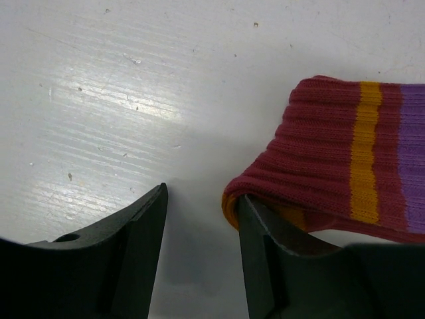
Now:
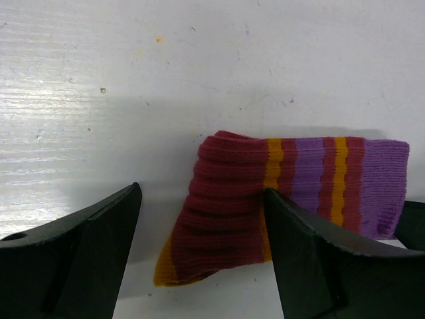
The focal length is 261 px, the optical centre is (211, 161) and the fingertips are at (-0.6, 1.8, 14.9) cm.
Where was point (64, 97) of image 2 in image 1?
[222, 23]
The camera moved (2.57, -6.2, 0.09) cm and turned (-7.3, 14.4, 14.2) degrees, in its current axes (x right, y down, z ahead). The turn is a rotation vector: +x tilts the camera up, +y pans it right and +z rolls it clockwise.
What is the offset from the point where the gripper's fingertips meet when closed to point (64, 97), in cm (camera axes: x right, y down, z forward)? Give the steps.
In image 1: (222, 23)
Lens distortion: small
Without the rotation = (222, 23) rotated by (7.3, -14.4, -14.2) degrees = (111, -19)
Shift in y = -19 - 97 = -116 px
Pixels from centre = -19 - 161 = -180 px
Depth = (focal length × move down - pixels from centre × move ahead) / shift = (261 × (-6.2) - (-180) × 0.09) / (-116) = (-1618.2 - (-16.2)) / (-116) = -1602 / (-116) = 13.8 cm
Right of the camera = (x - centre x) × depth / focal length = (64 - 211) × 13.8 / 261 = -7.8 cm
Down from the camera = (y - centre y) × depth / focal length = (97 - 161) × 13.8 / 261 = -3.4 cm
From the fingertips = (right, down, depth) - fingertips = (-7.8, -3.4, 13.8) - (-0.6, 1.8, 14.9) = (-7.2, -5.2, -1.1) cm
Would the fingertips close on that exact spot? no
